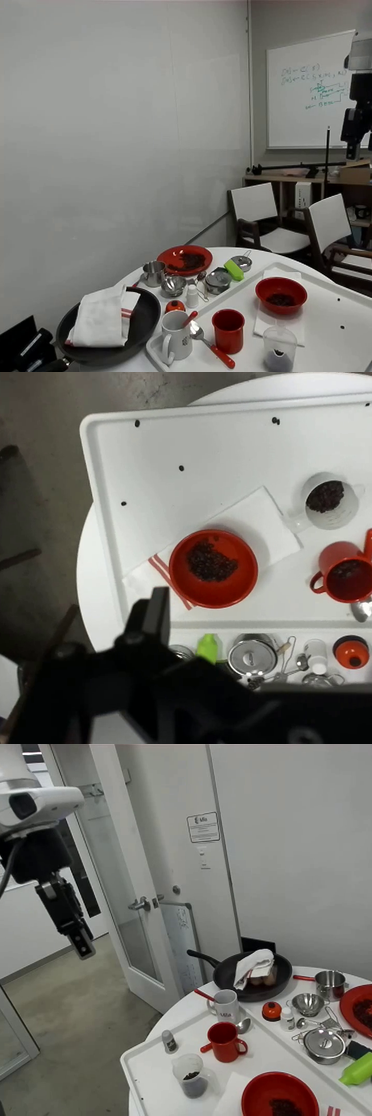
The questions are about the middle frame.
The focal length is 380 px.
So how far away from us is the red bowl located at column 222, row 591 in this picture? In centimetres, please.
75.1 cm or so.

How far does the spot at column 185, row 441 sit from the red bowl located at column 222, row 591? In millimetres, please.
About 295 mm apart.

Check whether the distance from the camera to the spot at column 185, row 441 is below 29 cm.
Nope

